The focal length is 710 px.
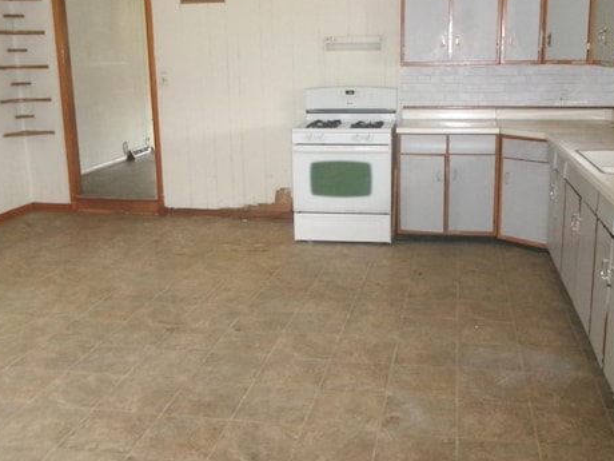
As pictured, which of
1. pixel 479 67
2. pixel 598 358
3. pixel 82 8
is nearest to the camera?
pixel 598 358

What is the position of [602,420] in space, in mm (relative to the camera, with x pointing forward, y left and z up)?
(2728, -1140, -730)

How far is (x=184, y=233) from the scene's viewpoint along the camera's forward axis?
562 centimetres

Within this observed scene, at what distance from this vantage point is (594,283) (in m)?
3.12

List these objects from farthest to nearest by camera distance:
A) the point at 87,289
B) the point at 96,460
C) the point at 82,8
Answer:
the point at 82,8 → the point at 87,289 → the point at 96,460

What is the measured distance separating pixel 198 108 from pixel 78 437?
3753 millimetres

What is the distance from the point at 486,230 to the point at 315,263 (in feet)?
4.24

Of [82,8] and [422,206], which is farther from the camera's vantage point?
[82,8]

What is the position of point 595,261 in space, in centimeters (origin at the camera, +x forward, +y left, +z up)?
(310, -128, -14)

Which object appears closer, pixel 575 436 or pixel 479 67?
pixel 575 436

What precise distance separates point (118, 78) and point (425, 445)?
22.0 ft

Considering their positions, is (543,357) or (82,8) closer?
(543,357)

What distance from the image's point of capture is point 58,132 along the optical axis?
6290 millimetres

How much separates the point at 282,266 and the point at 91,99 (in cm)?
400

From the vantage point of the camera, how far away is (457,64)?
16.8 ft

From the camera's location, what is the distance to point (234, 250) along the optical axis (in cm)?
511

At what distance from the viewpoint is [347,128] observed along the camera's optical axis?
5.10 metres

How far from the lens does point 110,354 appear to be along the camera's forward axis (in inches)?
135

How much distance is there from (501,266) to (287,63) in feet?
7.97

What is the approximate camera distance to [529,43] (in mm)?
4975

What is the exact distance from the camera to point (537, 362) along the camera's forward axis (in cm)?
323

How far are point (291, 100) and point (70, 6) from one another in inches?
112

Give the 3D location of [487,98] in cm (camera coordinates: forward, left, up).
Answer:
(544, -141, 103)
